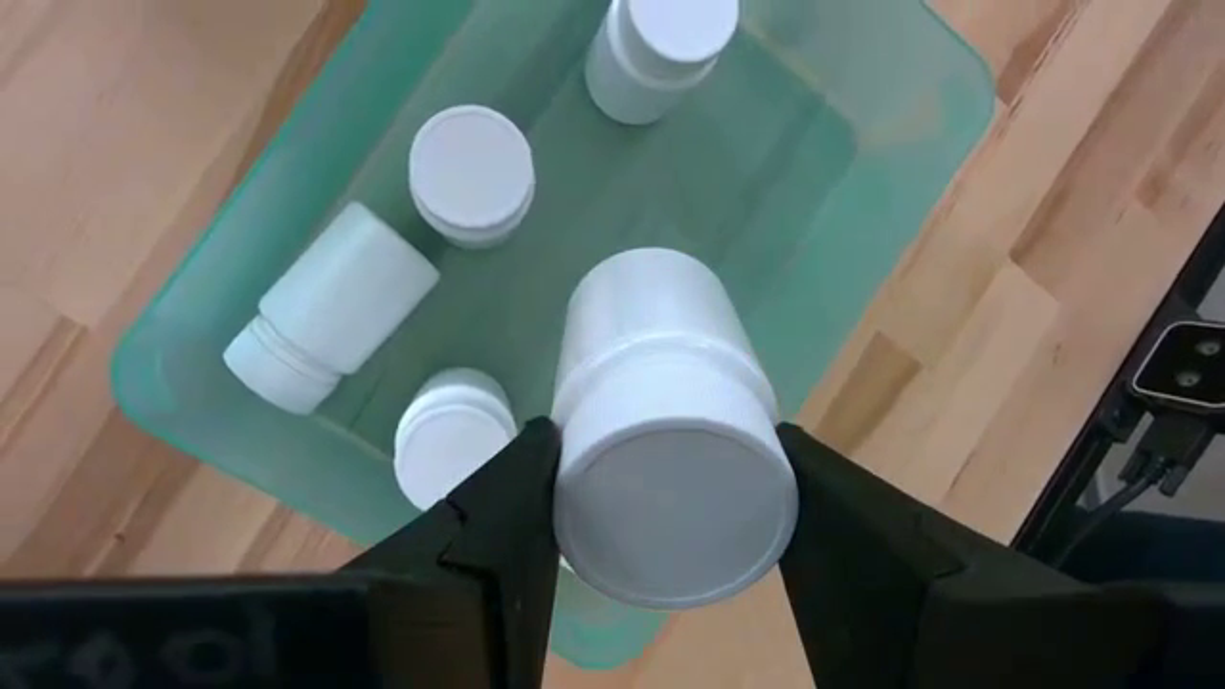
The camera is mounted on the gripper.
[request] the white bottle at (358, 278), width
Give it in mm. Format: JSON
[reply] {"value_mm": 38}
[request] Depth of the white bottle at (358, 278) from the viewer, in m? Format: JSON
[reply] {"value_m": 0.204}
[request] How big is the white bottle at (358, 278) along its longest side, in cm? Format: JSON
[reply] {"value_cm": 7.0}
